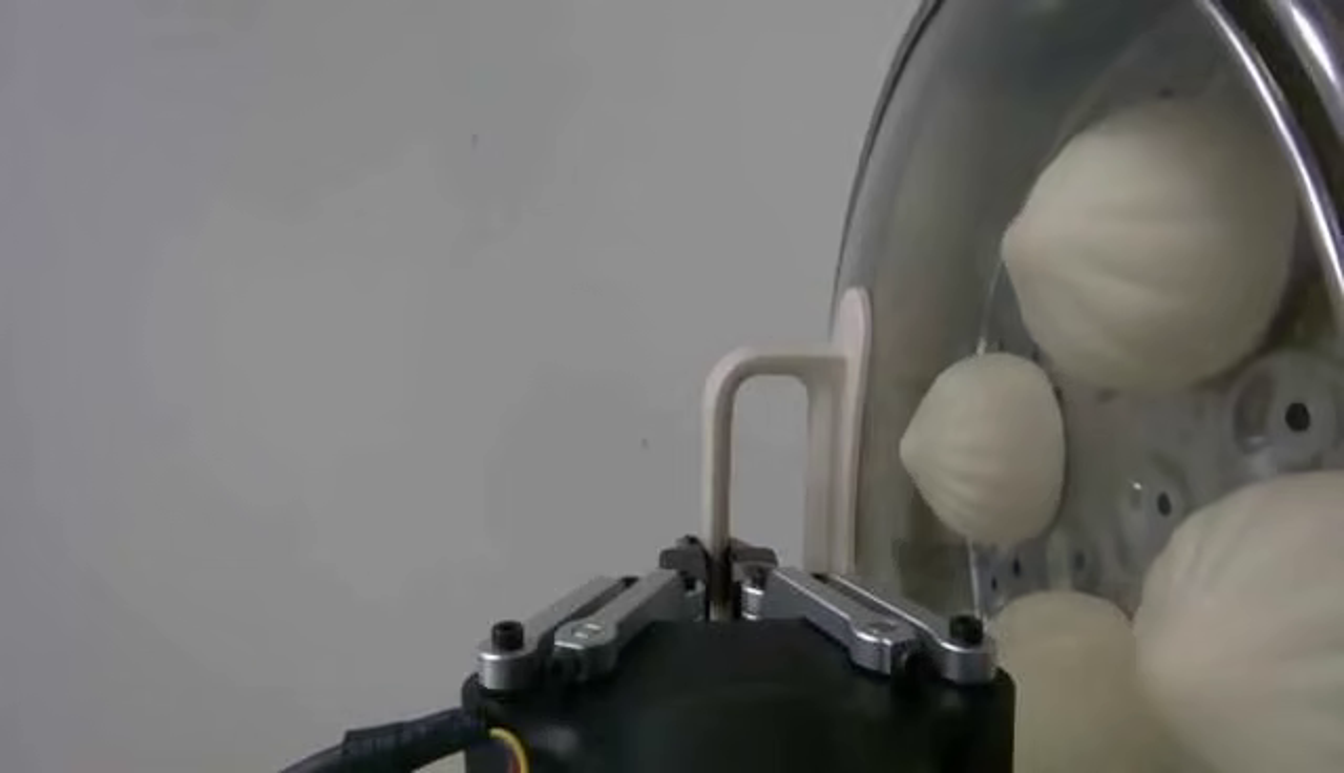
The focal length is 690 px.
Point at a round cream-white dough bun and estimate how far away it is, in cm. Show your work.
Location: (981, 442)
Endpoints: (981, 356), (981, 542)
Size in pixels = 542 - 356 = 186 px
Physical size: about 7.3 cm
Distance from the camera = focal length * physical size / size in pixels = 690 * 7.3 / 186 = 27.1 cm
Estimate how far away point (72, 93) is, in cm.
49.0
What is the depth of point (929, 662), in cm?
15.4
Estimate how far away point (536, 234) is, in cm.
51.4
